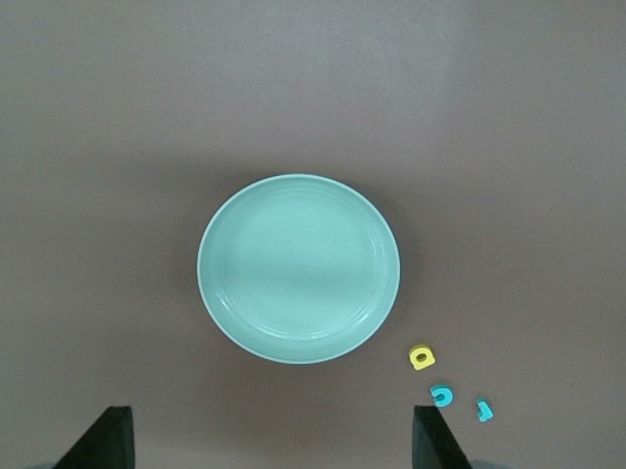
Camera-to-green plate at (x=297, y=270) range?
[a] 279 mm
[b] 486 mm
b
What lateral correction lines the TCP up with the green plate at (x=297, y=270)?
right by 3 mm
